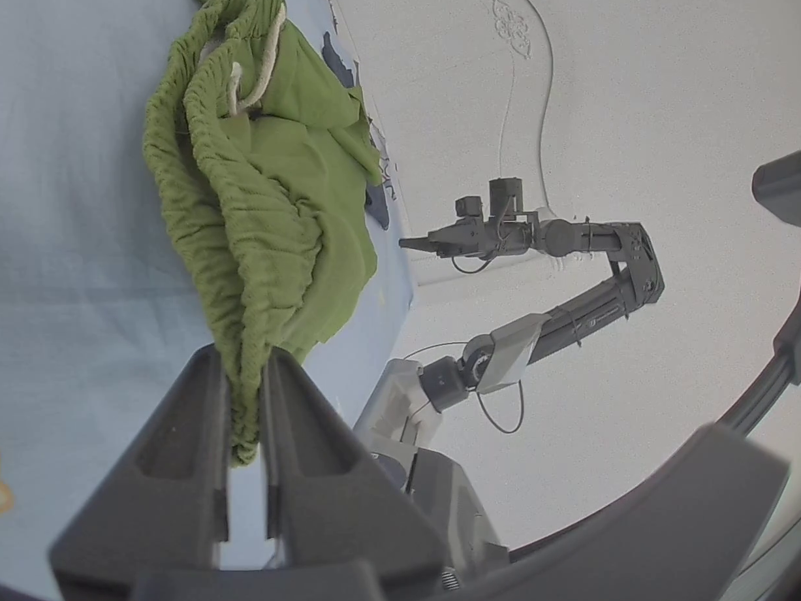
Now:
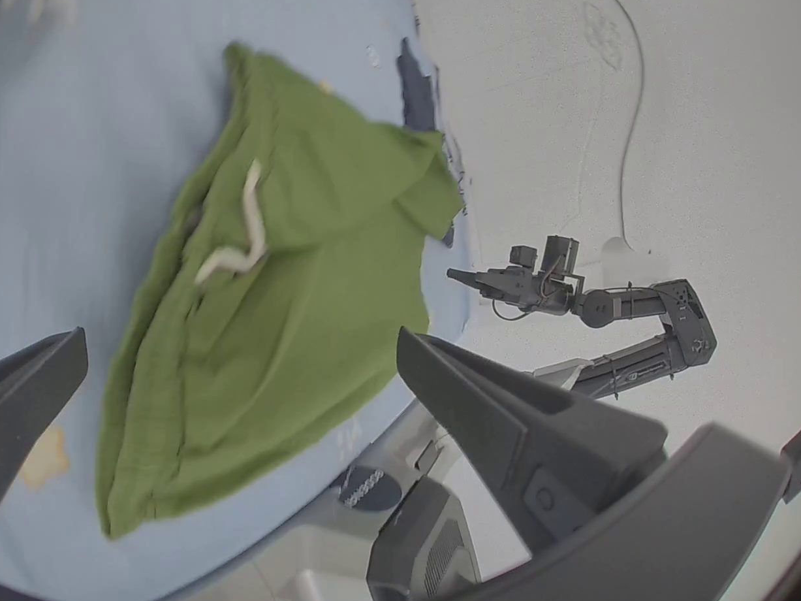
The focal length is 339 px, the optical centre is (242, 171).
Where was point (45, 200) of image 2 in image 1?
out of view
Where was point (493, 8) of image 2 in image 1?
[407, 7]
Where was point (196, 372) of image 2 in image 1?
moved
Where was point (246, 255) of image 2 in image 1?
moved
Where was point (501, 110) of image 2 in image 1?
[419, 99]
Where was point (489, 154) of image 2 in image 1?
[411, 141]
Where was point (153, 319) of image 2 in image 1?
moved
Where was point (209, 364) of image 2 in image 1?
moved
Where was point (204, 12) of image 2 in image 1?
out of view
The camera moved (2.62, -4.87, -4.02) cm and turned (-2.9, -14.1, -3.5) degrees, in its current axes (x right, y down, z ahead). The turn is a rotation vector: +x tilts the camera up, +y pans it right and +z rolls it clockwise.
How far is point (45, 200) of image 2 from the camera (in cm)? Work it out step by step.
In image 1: out of view, so can't triangulate
Depth ≈ 15.9 cm
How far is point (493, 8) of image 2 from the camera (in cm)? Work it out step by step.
In image 1: (407, 7)
Lens distortion: too large to triangulate
Depth ≈ 87.0 cm
